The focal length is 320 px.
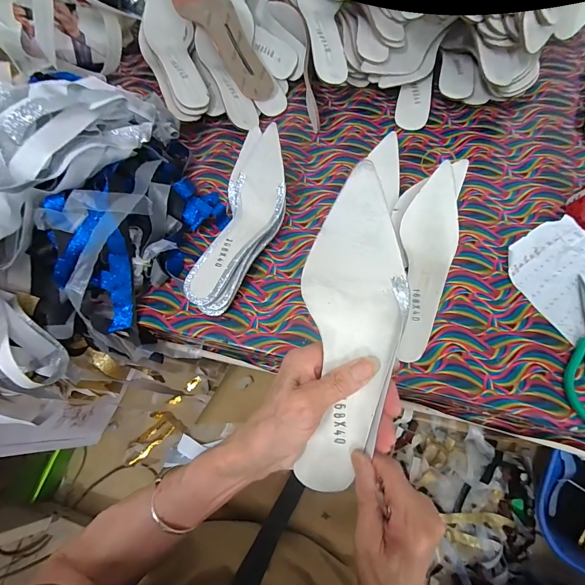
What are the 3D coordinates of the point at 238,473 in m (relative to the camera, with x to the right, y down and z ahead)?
(-0.040, 0.139, 0.236)

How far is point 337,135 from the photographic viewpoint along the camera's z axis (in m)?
0.542

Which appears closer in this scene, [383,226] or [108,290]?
[383,226]

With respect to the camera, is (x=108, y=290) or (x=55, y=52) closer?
(x=108, y=290)

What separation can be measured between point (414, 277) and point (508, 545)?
3.155 ft

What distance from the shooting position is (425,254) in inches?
16.59

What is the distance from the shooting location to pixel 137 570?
28.2cm

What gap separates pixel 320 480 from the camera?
0.265 meters

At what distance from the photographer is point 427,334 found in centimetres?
38.4

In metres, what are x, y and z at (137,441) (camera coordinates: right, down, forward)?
(-0.505, 0.496, 1.050)

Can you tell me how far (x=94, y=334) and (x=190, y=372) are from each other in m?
0.730

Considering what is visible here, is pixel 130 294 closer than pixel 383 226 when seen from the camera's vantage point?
No

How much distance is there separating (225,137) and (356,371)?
48.8 cm

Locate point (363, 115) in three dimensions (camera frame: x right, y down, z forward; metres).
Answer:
(0.124, -0.300, 0.555)

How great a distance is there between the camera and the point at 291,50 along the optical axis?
586mm

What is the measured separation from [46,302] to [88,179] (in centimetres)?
17.4

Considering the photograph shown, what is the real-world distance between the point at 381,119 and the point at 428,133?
82mm

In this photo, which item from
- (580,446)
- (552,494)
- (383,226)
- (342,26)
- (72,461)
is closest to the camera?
(383,226)

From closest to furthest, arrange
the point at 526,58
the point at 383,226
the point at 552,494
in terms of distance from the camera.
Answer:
the point at 383,226 < the point at 526,58 < the point at 552,494

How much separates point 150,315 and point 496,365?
45.4cm

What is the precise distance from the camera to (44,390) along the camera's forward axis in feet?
1.886

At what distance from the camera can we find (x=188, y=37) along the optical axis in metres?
0.616

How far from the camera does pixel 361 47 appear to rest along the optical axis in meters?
0.530
